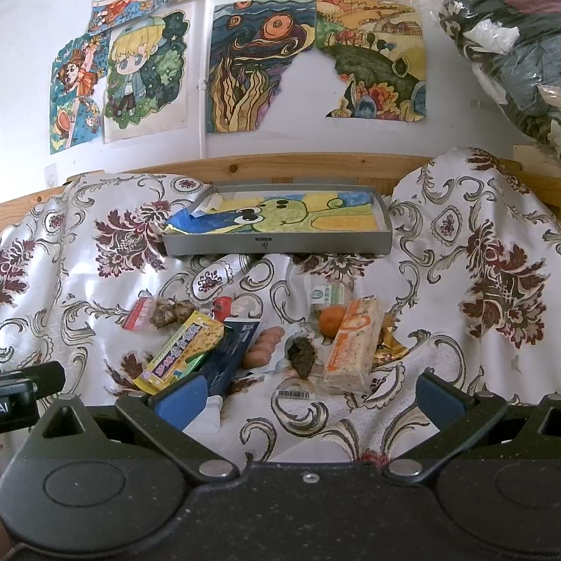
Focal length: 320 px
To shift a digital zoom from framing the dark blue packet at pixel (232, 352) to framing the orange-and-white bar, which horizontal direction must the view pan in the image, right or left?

right

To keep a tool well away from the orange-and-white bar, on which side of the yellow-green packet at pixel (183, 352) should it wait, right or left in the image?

left

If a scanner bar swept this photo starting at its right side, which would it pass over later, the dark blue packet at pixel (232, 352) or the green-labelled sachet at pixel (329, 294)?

the dark blue packet

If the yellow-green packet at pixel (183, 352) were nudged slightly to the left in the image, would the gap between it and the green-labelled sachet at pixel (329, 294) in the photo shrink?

no

